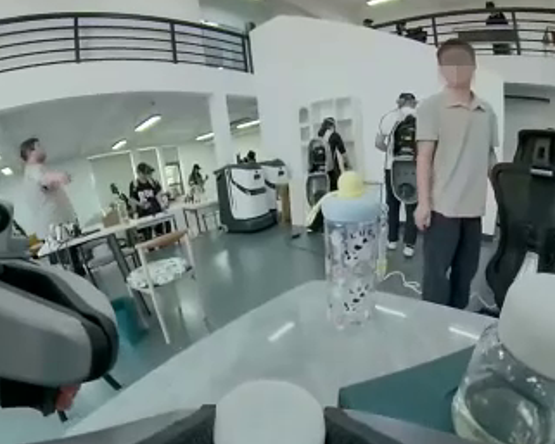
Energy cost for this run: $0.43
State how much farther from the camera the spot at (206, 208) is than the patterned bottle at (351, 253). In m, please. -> Around 3.96 m
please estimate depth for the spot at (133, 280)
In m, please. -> Around 1.45 m
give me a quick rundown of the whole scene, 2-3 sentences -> A pale table in the foreground holds a clear patterned bottle with a light blue and yellow top, a clear container with a white lid and a flat teal item. A person in a light polo shirt stands just past the table, with others further back, some wearing backpacks. The room is large and bright, with desks, chairs and an upper level with a dark railing.
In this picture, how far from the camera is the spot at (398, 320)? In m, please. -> Around 0.41 m
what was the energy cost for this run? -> It was $0.43
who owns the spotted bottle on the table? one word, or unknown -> Unknown
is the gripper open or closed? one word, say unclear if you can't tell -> Unclear
